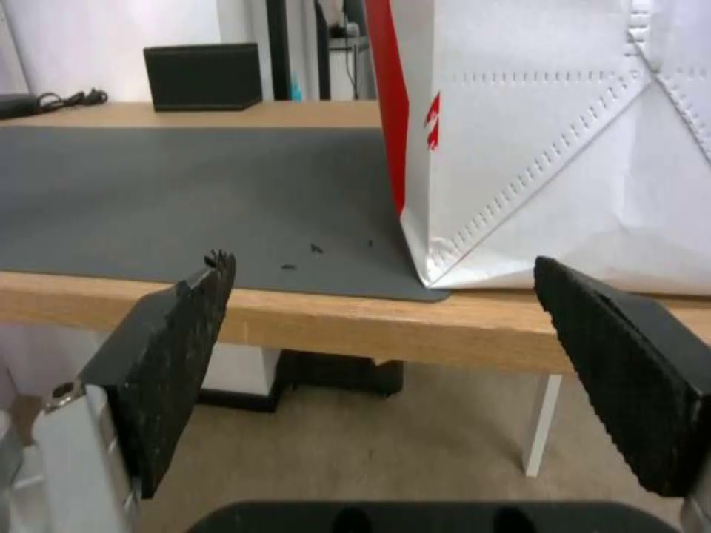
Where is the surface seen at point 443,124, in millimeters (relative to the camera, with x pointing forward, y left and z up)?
(213, -52, 63)

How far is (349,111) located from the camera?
73.2 cm

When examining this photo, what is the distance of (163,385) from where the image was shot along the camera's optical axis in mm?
83

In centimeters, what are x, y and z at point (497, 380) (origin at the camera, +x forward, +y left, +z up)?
(134.2, -52.8, -31.8)

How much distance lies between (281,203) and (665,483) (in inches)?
13.96

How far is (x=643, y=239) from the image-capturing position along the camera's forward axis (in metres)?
0.21

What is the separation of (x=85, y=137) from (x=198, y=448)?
837mm

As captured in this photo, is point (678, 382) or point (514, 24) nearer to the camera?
point (678, 382)

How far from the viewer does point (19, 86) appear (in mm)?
895

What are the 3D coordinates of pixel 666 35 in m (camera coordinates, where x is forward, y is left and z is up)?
(0.182, -0.158, 0.089)

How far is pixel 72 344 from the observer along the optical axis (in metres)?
1.26

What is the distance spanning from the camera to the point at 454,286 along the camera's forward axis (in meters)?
0.24

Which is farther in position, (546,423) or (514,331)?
(546,423)

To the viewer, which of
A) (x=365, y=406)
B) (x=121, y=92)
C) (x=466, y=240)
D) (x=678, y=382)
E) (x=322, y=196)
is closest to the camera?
(x=678, y=382)

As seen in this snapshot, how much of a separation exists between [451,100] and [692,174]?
0.14 meters

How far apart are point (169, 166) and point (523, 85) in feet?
1.51

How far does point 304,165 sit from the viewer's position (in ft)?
1.57

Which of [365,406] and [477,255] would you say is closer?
[477,255]

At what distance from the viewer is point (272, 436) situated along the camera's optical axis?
3.953 feet

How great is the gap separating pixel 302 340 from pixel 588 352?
18.4cm

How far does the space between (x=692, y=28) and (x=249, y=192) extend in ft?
1.24

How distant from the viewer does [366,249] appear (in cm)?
30.2

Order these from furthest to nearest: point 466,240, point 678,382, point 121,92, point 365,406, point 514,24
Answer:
point 365,406
point 121,92
point 466,240
point 514,24
point 678,382
